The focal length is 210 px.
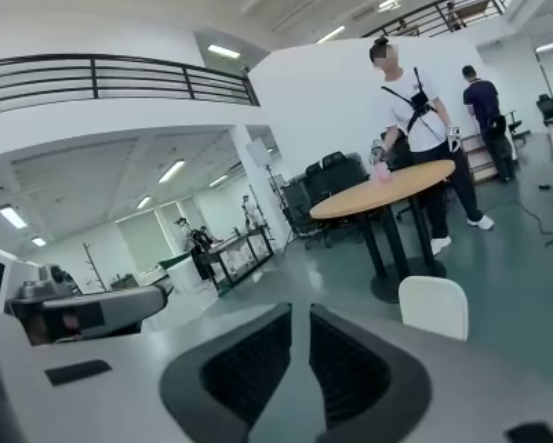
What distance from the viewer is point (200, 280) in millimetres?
5073

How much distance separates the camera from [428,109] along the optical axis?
3.821ft

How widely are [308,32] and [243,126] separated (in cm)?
546.8

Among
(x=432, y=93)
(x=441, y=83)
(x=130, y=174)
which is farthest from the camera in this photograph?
(x=130, y=174)

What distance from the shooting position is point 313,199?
3143 mm

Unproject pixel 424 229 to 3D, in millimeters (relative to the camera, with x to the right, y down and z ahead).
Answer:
(1037, 69, 1270)

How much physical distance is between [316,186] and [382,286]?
1916mm

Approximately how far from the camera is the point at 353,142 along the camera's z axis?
311.4 cm

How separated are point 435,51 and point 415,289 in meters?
3.543

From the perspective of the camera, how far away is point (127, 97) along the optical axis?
2273mm

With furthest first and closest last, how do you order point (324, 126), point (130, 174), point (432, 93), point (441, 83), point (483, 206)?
point (130, 174) > point (324, 126) > point (441, 83) > point (483, 206) > point (432, 93)

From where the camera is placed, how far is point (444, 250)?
136.4cm

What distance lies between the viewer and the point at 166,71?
274.5 centimetres

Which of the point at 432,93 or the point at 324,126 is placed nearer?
the point at 432,93

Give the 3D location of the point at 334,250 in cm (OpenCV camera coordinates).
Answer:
(70.7, 36.2, 249.7)

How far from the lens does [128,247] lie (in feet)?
21.910

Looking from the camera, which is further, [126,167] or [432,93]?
[126,167]

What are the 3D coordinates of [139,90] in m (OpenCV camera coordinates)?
(-2.011, -1.839, 2.454)

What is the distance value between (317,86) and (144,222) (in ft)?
23.743

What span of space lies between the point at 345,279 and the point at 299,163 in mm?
2703

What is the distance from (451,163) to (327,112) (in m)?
2.785

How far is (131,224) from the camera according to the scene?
269.94 inches
